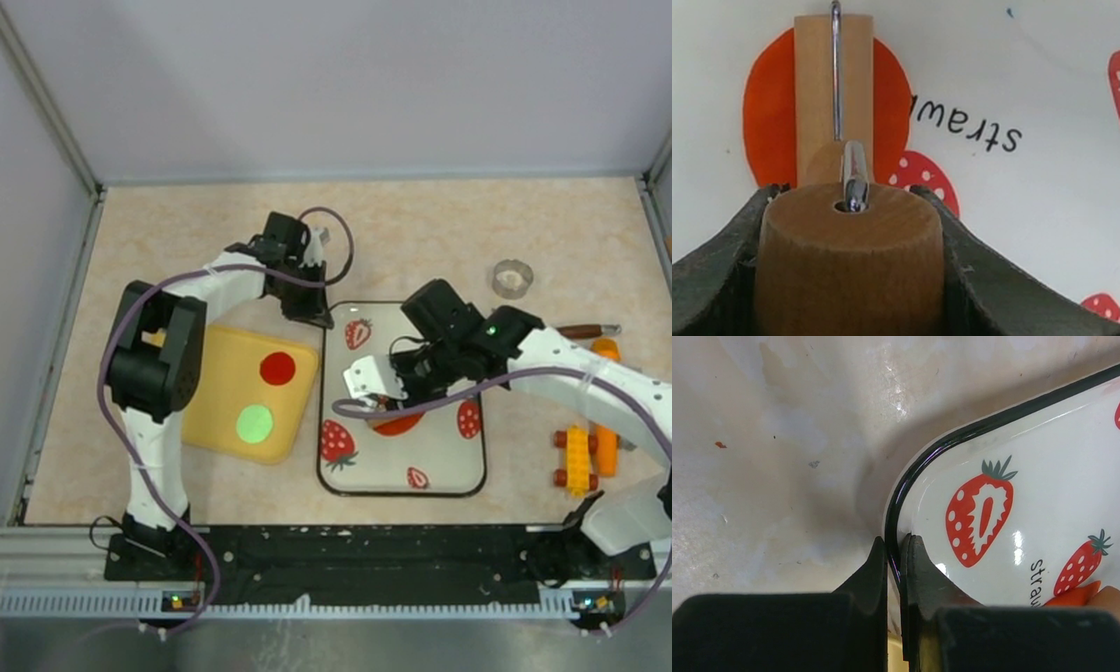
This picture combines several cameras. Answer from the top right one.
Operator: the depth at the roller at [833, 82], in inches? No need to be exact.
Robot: 9 inches
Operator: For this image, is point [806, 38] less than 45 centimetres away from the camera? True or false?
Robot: true
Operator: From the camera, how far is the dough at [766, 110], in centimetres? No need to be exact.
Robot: 25 centimetres
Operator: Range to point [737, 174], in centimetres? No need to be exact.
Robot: 25 centimetres
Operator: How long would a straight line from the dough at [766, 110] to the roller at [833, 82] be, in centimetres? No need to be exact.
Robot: 5 centimetres
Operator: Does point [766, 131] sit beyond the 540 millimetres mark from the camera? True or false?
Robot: false
